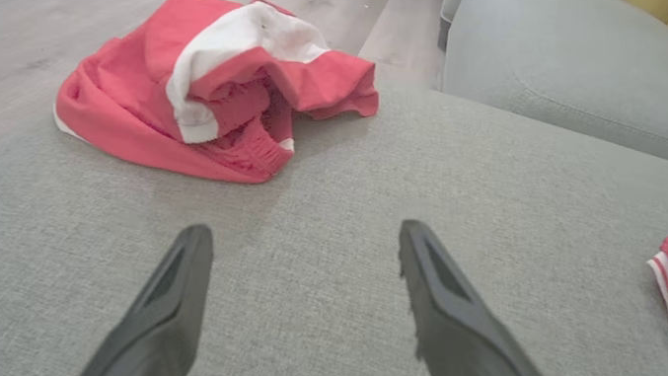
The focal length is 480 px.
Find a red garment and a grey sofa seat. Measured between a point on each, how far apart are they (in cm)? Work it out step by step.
Red garment: at (182, 99), depth ≈ 23.4 cm
Grey sofa seat: at (563, 57), depth ≈ 74.2 cm
Offset in the image plane ≈ 49.5 cm
Depth offset = 74.2 - 23.4 = 50.8 cm
Distance = √(offset in the image plane² + depth offset²) = √(49.5² + 50.8²) = 70.9 cm
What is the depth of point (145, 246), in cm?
24.1
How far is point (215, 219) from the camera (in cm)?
26.1
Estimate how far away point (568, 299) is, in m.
0.26
